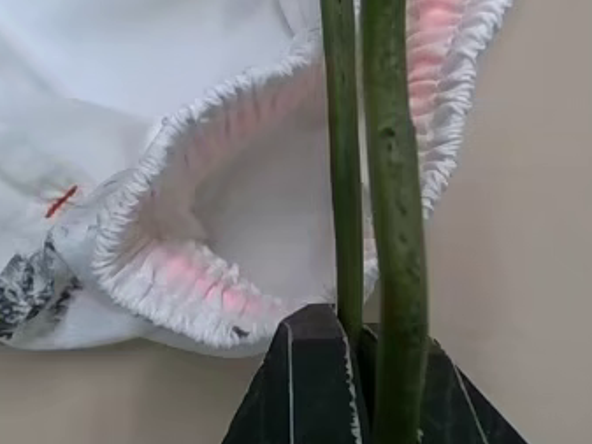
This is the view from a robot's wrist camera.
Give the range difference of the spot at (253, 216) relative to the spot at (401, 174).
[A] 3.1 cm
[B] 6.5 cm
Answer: [B] 6.5 cm
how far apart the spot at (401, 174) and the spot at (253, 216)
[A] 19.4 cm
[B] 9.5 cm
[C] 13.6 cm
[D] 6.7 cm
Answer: [D] 6.7 cm
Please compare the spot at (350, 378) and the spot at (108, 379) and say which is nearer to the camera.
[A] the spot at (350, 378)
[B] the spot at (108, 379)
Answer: [A] the spot at (350, 378)
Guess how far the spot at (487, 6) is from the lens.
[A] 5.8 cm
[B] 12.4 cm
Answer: [B] 12.4 cm
